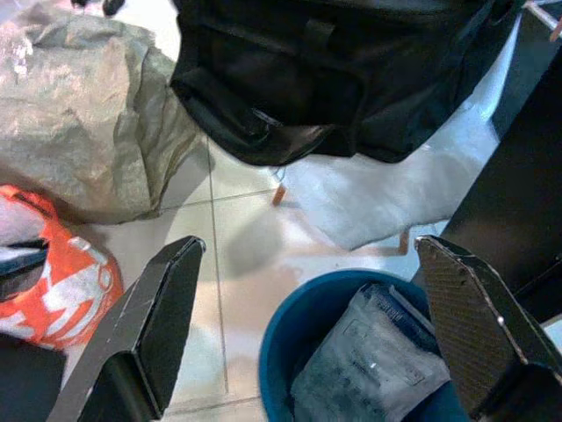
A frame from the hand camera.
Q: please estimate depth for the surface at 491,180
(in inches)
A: 17.7 inches
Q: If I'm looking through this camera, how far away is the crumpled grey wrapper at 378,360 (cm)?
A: 60.5 centimeters
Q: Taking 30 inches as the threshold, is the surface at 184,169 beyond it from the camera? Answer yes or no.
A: Yes
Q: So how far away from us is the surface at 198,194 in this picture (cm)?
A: 103.0 centimeters
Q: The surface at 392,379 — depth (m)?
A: 0.602 meters
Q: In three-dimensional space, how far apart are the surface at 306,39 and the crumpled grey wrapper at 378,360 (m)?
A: 0.507 meters
